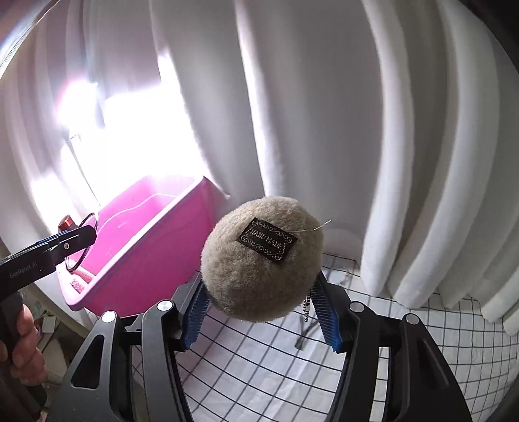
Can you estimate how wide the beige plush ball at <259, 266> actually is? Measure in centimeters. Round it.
roughly 6 cm
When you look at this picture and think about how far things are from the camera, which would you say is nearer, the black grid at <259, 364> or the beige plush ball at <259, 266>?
the beige plush ball
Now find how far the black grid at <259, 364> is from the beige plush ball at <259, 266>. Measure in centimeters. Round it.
roughly 28 cm
